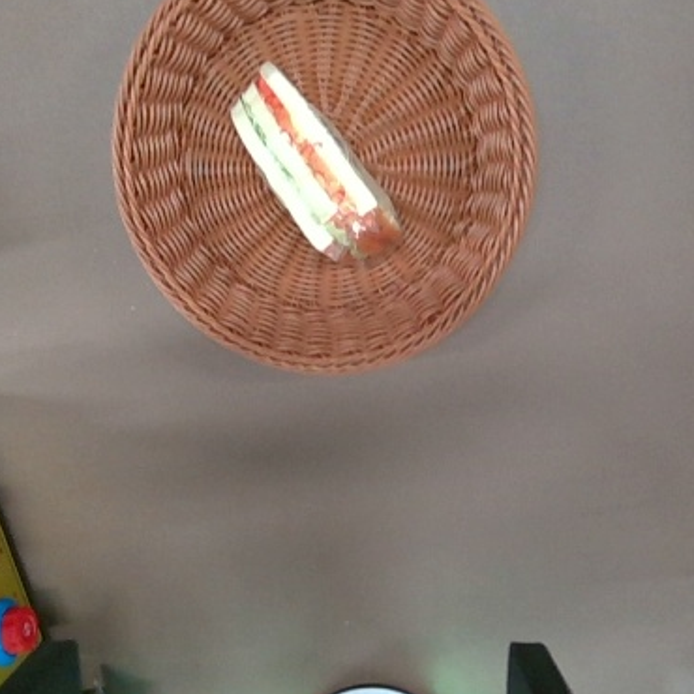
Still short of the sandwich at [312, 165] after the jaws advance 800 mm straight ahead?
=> no
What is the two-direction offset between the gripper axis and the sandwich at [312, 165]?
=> left: 12 mm and up: 161 mm
